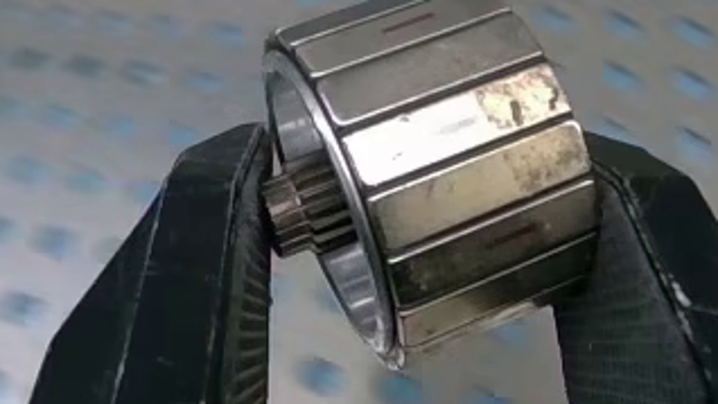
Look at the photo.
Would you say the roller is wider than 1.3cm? Yes.
